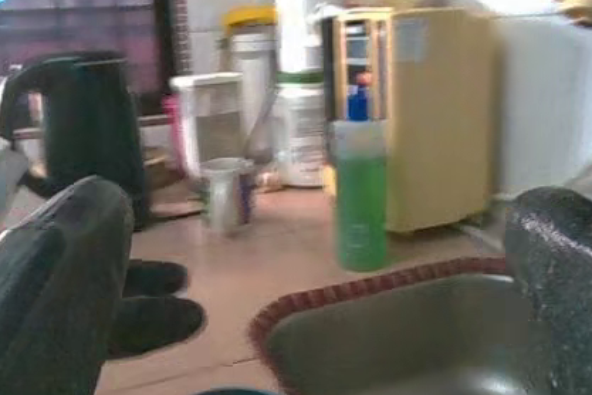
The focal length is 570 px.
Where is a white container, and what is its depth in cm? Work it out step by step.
Location: (298, 110)
Opposite edges: (300, 84), (300, 186)
Size in the image = 186 - 84 = 102 px
Physical size ~ 17.7 cm
Distance = focal length * physical size / size in the image = 570 * 17.7 / 102 = 98.9 cm
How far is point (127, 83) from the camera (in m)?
0.816
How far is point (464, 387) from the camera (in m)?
0.666
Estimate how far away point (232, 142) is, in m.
1.013
